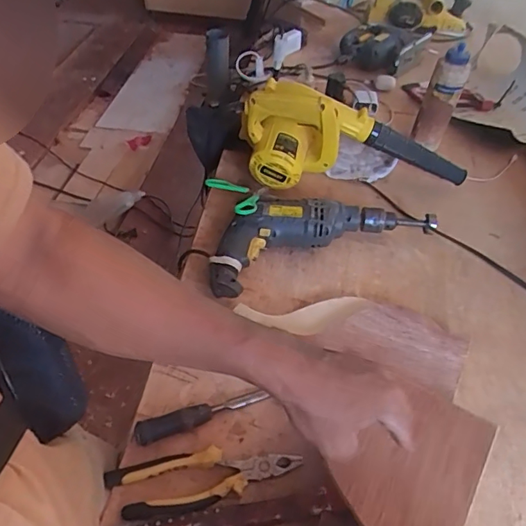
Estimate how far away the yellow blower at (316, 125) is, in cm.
83.5
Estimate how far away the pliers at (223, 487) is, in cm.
53.5
